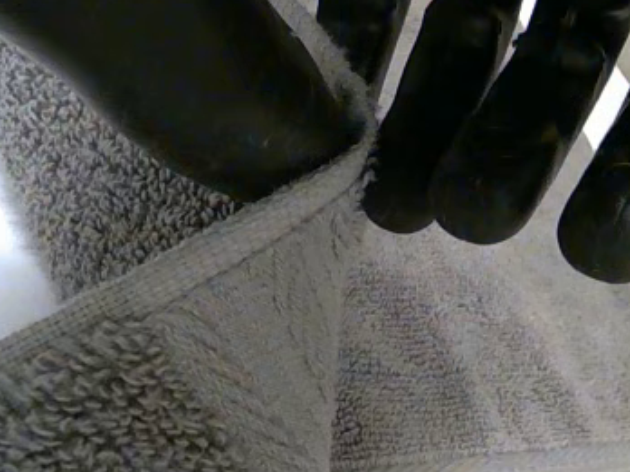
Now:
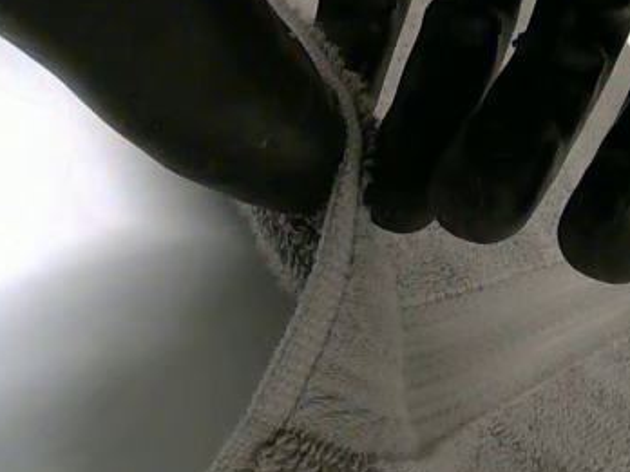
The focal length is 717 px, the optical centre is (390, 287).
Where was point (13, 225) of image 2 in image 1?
out of view
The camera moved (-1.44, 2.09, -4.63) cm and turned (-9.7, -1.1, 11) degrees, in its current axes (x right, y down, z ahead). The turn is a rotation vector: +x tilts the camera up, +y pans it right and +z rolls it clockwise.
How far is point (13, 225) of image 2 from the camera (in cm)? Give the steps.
In image 1: out of view, so can't triangulate
Depth: about 27.1 cm
